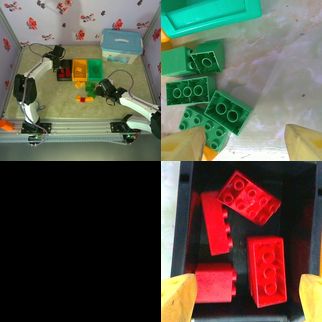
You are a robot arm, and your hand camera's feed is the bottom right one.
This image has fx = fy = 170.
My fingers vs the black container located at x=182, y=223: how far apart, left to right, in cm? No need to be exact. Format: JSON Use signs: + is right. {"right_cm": -5}
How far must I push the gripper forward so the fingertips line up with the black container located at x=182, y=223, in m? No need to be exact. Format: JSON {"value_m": 0.04}
